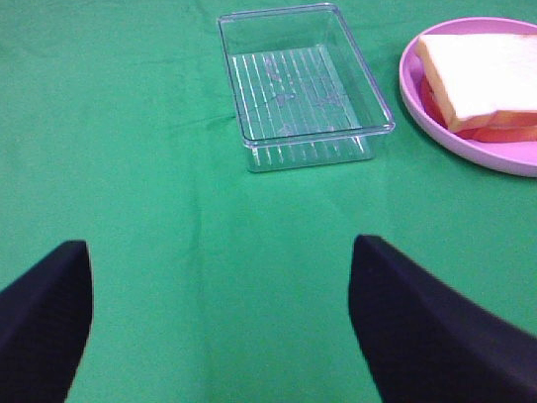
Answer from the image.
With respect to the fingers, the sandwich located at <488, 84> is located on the right.
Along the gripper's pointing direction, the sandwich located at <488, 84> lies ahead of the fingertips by 33.5 cm.
